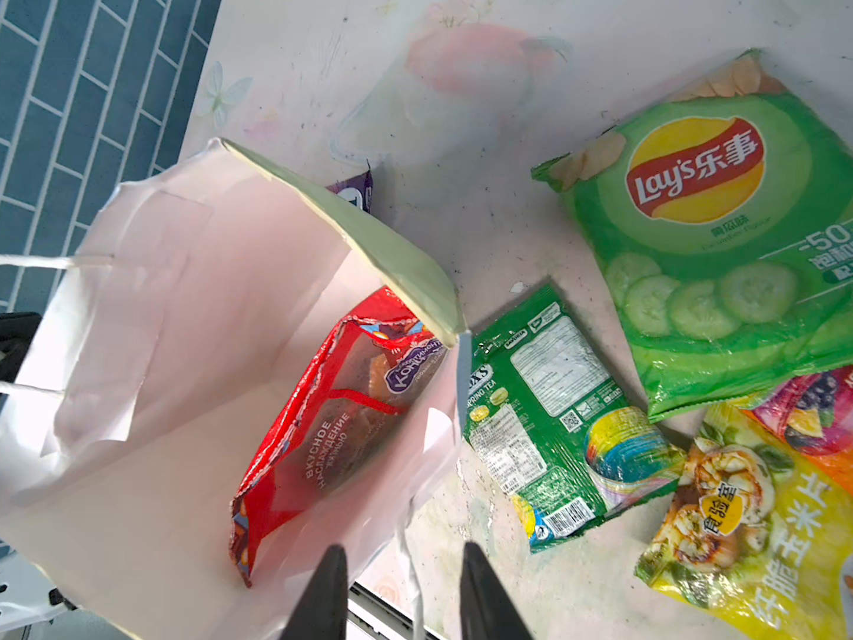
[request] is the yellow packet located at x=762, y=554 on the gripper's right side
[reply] yep
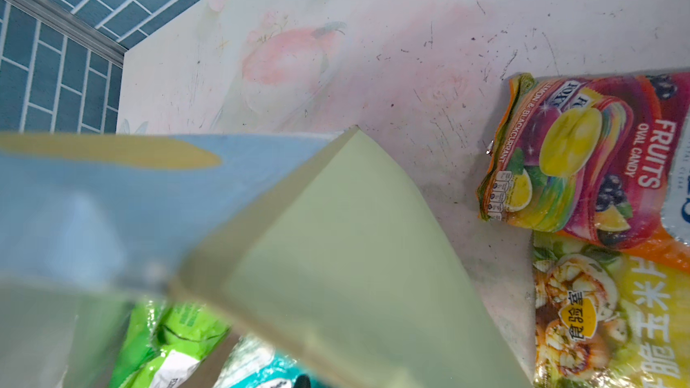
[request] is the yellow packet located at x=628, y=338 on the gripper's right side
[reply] yep
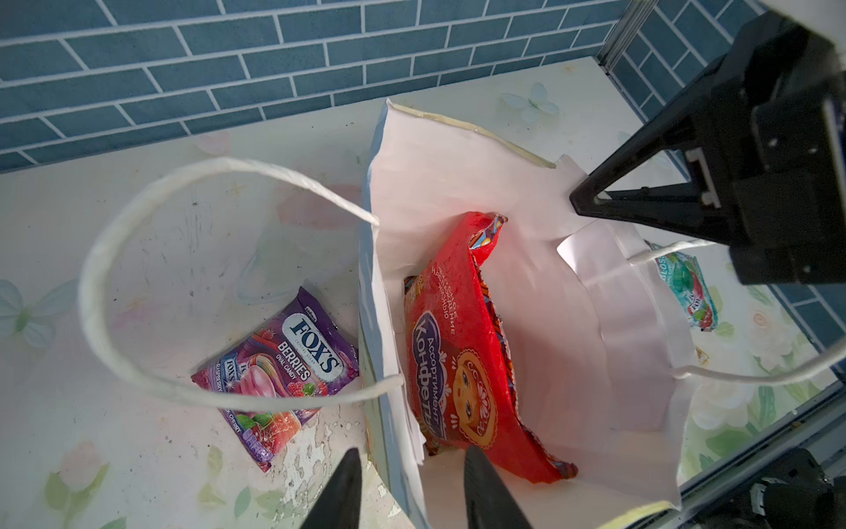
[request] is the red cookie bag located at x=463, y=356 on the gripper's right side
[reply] yep
